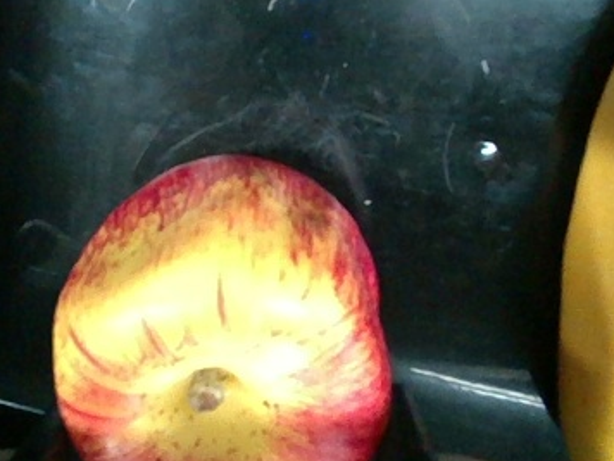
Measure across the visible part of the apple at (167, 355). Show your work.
Actual size ≈ 6.1 cm
Edge pixels: (54, 372), (379, 324)
Apparent size = √((379 − 54)² + (372 − 324)²) = 329 px
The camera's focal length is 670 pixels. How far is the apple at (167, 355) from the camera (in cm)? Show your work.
Depth = focal length × actual size ÷ apparent size = 670 × 6.1 ÷ 329 = 12.4 cm
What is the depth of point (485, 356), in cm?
18.3
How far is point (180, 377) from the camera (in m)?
0.119
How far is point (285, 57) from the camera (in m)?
0.163
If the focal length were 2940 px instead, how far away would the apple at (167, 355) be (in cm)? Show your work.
Depth = focal length × actual size ÷ apparent size = 2940 × 6.1 ÷ 329 = 54.5 cm
